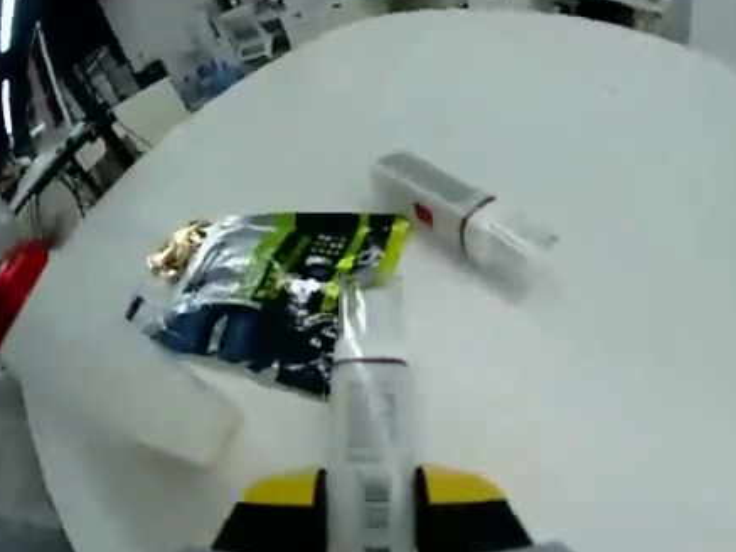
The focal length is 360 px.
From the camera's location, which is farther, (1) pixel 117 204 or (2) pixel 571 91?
(1) pixel 117 204

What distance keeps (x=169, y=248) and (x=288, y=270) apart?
0.484 feet

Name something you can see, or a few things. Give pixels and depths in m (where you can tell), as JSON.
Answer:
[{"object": "slim clear tube", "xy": [366, 414]}, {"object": "white tube", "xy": [455, 221], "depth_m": 0.171}, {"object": "sachets", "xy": [278, 288], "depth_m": 0.201}, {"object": "white bottle", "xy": [127, 389]}]

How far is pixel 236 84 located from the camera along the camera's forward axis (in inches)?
25.59

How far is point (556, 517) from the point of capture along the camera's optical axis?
94 mm

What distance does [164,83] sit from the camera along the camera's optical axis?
1589 mm

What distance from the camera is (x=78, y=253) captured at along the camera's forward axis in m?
0.383

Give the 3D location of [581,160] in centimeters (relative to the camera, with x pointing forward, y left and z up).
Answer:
(21.4, -15.3, 8.8)

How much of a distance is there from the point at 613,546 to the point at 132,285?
372 millimetres

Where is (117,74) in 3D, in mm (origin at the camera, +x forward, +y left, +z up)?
(2890, 2953, 2482)

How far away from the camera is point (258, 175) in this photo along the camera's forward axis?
311 millimetres

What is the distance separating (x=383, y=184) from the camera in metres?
0.217

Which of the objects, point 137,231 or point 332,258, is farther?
point 137,231

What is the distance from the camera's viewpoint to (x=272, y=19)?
8.048 feet

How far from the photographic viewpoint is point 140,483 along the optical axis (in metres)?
0.145

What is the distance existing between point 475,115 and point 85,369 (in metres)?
0.407

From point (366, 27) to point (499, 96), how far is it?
63.0cm

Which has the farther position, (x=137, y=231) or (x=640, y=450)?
(x=137, y=231)
